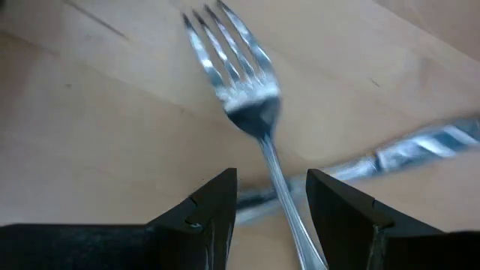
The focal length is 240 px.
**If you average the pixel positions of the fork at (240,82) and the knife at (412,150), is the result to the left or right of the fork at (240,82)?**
right

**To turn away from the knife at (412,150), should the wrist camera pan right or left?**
left

